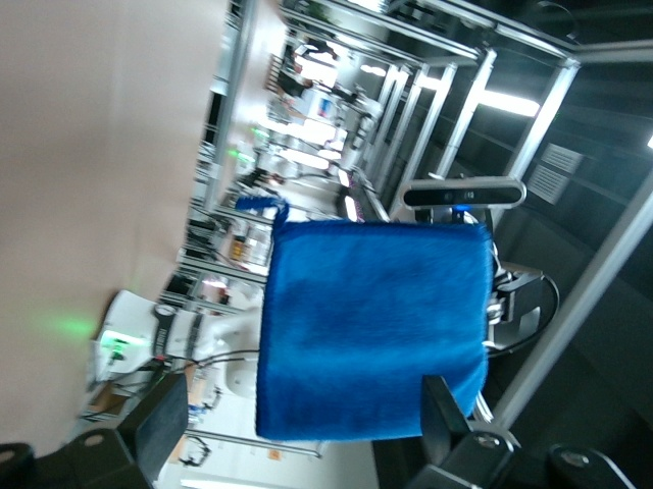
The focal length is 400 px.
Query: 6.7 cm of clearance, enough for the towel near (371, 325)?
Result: No.
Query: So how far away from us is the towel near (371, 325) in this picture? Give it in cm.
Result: 18.9
